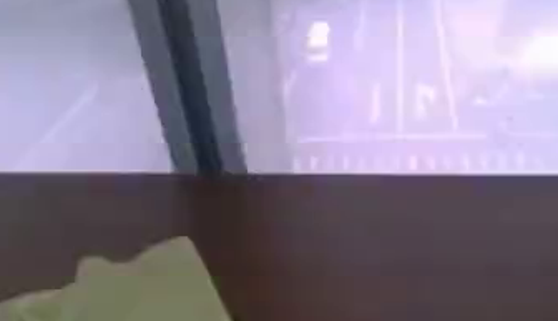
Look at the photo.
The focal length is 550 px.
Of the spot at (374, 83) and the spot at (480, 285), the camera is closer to the spot at (480, 285).
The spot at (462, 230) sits 38.1cm from the camera.
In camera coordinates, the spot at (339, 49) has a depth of 60.8cm.
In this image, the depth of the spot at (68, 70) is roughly 64.8cm.
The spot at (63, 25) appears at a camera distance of 61.9cm.
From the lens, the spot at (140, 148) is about 69.6cm away.
